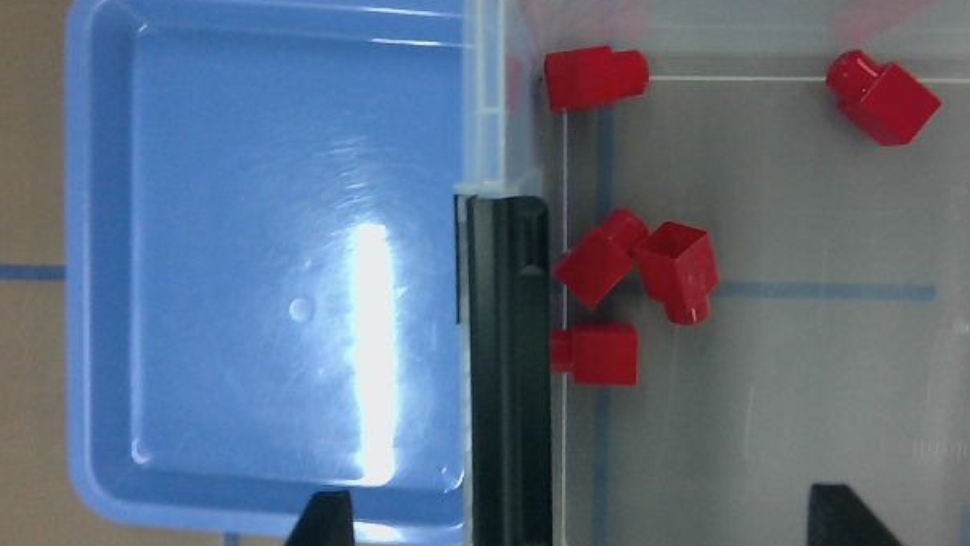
To aim the arm at the shallow blue tray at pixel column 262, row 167, jog it 17.4 centimetres to the left and 6.5 centimetres up.
Projected onto the approach axis, the distance from the fingertips to the shallow blue tray comes to 31.0 centimetres.
In the tool frame, the up-or-down offset from the tool line to the red block at pixel column 884, row 100 is 10.4 centimetres up.
Projected onto the approach axis, the distance from the fingertips to the red block at pixel column 884, row 100 comes to 27.3 centimetres.
